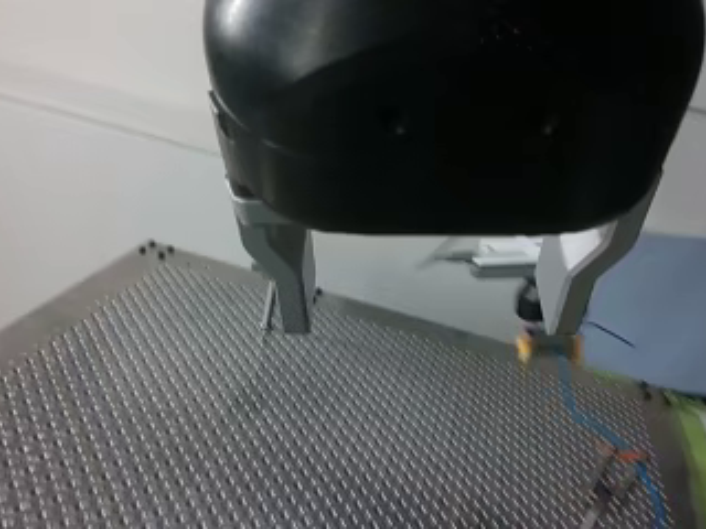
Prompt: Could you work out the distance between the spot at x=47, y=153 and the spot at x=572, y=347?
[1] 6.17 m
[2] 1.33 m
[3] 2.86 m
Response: [2] 1.33 m

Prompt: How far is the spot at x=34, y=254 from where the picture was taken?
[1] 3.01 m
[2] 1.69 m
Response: [2] 1.69 m

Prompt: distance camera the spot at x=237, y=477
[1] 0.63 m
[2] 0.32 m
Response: [1] 0.63 m

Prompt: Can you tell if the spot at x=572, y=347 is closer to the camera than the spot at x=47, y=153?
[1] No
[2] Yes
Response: [2] Yes

